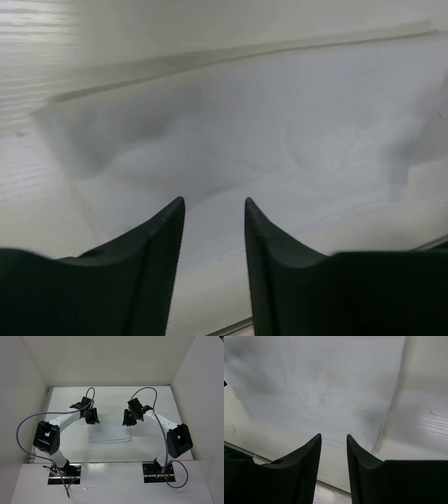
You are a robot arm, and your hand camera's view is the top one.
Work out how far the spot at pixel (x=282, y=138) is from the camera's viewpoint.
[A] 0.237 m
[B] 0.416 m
[A]
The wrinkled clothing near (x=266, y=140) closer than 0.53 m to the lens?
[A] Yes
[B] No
[A]
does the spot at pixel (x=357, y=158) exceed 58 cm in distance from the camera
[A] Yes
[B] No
[B]
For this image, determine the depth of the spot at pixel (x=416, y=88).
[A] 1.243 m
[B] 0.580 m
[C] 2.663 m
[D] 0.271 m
[D]
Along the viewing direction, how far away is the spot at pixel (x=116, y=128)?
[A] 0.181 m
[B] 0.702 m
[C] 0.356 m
[A]
